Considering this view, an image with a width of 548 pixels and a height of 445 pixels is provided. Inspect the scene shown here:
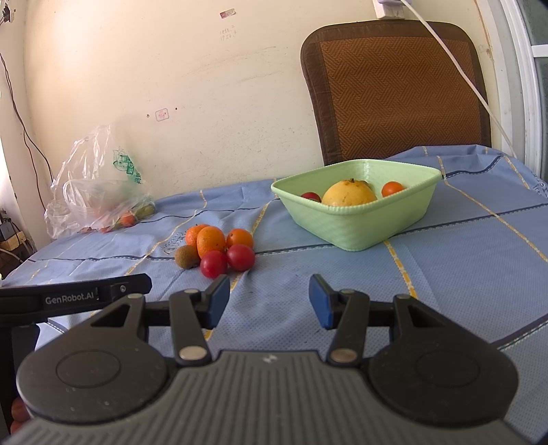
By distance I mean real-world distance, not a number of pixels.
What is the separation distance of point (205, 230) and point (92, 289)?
15.1 cm

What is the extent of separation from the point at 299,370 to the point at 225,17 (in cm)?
56.7

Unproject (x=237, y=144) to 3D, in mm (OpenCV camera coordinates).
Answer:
(-63, -156, 508)

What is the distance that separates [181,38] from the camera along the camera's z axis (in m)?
0.42

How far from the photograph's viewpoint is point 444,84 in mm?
356

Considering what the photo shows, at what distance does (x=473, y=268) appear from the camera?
0.17m

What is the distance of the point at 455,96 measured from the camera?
35.9 cm

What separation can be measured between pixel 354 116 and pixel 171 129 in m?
0.38

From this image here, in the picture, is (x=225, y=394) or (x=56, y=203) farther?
(x=56, y=203)

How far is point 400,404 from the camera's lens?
3.6 centimetres

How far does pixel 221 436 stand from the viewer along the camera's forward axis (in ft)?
0.11

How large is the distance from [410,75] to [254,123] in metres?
0.33

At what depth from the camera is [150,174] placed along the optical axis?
57.2 centimetres

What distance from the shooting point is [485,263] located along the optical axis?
0.539 feet

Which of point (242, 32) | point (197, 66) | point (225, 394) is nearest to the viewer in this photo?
point (225, 394)

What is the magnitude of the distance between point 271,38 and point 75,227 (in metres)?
0.64

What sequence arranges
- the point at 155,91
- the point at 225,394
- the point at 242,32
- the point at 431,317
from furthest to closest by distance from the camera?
the point at 155,91 → the point at 242,32 → the point at 431,317 → the point at 225,394

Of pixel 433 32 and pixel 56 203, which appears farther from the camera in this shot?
pixel 56 203

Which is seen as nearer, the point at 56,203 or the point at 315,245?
the point at 315,245

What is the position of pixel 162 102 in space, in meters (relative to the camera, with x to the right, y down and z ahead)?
(-0.233, -0.262, 0.492)

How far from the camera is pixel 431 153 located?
1.335 feet

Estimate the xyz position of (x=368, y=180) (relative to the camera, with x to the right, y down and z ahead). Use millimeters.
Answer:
(158, -62, 376)

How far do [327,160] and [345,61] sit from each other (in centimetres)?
19.5
